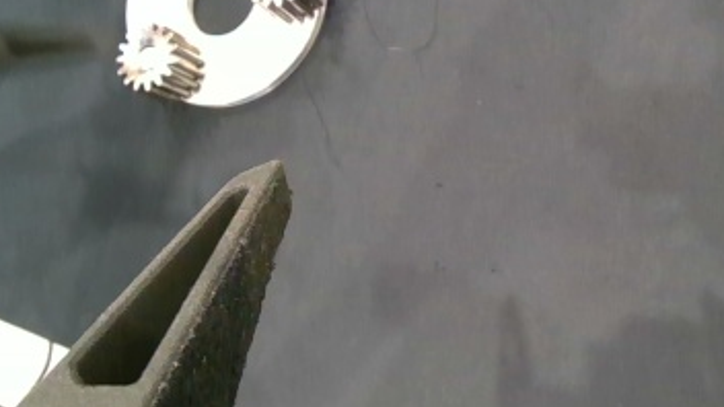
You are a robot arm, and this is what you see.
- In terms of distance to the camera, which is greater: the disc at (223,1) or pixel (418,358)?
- the disc at (223,1)
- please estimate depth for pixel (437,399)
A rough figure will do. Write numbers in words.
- thirty-six centimetres
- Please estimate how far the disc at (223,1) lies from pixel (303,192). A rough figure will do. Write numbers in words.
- fourteen centimetres
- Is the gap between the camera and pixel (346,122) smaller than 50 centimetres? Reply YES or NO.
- YES
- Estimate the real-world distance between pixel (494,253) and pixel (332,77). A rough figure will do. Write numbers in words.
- fifteen centimetres
